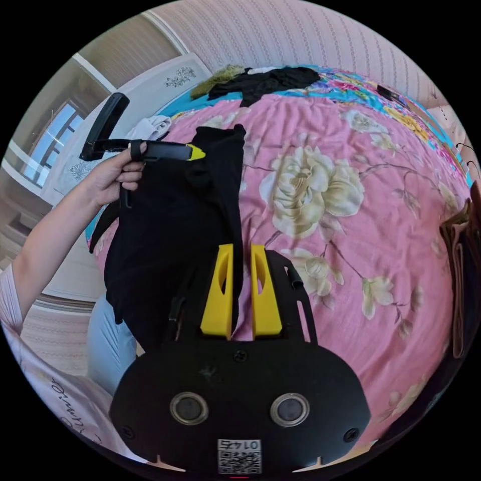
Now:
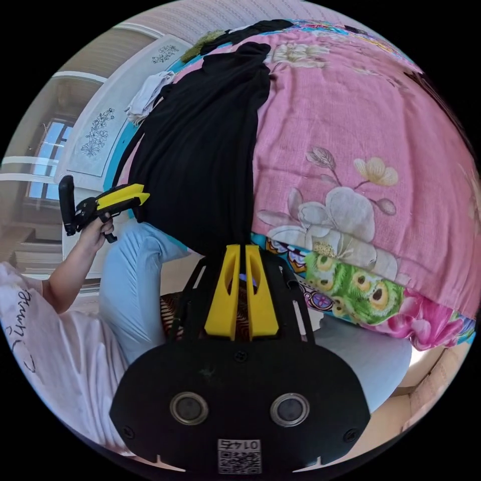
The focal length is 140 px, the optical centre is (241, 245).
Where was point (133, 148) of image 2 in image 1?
[110, 222]
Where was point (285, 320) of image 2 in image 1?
on the gripper
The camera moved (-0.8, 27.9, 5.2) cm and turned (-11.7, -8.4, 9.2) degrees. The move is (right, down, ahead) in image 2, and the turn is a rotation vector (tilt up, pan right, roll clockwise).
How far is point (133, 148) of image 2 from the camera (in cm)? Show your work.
Match in image 1: (110, 222)
Lens distortion: too large to triangulate
Depth by eye ~ 36.3 cm
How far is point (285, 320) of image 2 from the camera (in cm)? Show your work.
Match in image 1: it moves with the camera, so can't triangulate
Depth by eye ~ 6.1 cm
